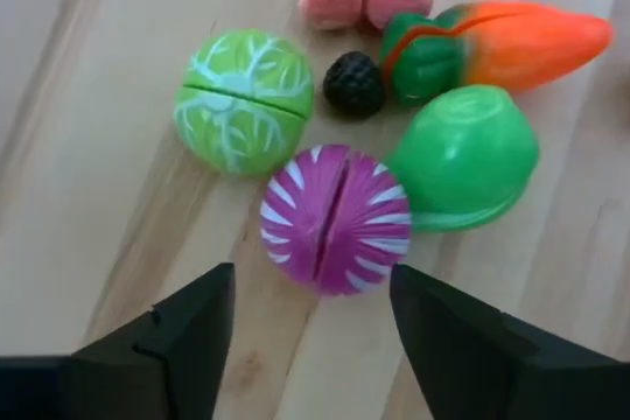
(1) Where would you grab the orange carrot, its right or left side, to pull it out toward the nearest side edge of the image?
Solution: right
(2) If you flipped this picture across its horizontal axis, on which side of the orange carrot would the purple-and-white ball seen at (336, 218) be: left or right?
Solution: left
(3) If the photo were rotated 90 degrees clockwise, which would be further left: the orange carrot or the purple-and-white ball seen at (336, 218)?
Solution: the purple-and-white ball
